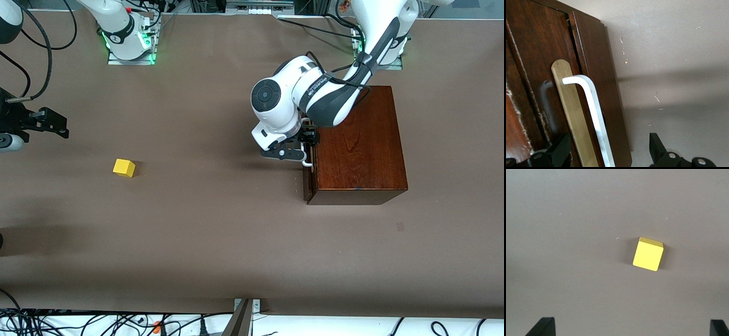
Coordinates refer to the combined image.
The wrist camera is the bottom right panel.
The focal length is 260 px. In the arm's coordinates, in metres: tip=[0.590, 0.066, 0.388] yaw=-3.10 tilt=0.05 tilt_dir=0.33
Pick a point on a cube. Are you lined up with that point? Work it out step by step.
Cube: pixel (647, 254)
Spot straight below the gripper: (654, 234)
Error right in the image ≈ -0.012 m
Error up in the image ≈ -0.034 m
Image right, in the arm's axes = (cos(yaw), sin(yaw)) = (cos(-3.10), sin(-3.10)) = (-0.999, -0.042)
Image up, in the arm's axes = (-sin(yaw), cos(yaw)) = (0.042, -0.999)
Move = error right × image right + error up × image up = -0.012 × (-0.999, -0.042) + (-0.034) × (0.042, -0.999) = (0.011, 0.034) m
Goal = tip + move = (0.590, 0.066) + (0.011, 0.034) = (0.601, 0.100) m
Length of the move = √(0.011² + 0.034²) = 0.036 m
Lined up (within 0.02 m)? 0.036 ≥ 0.02, so no
